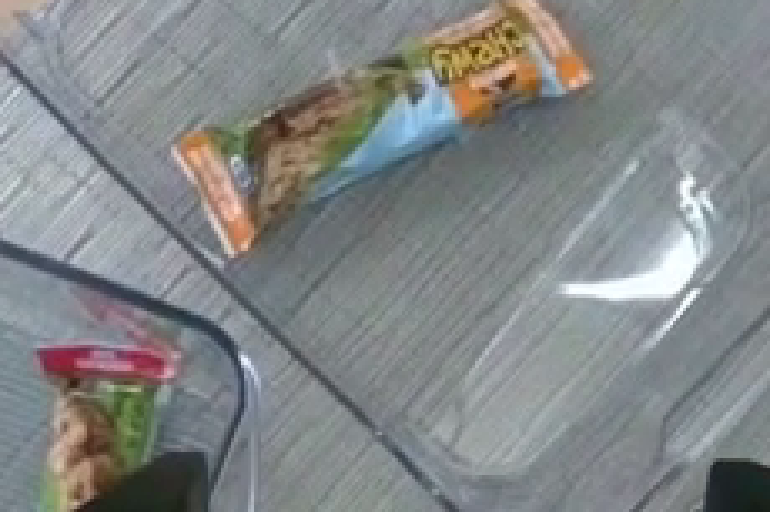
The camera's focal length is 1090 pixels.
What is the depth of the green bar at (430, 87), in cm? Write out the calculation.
True size: about 13.2 cm
Endpoints: (202, 198), (557, 26)
Size in pixels = sqrt((557 - 202)^2 + (198 - 26)^2) = 394 px
Distance = focal length * true size / size in pixels = 1090 * 13.2 / 394 = 36.5 cm
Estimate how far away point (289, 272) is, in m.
0.36
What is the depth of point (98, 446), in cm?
33.9
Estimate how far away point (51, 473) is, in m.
0.34
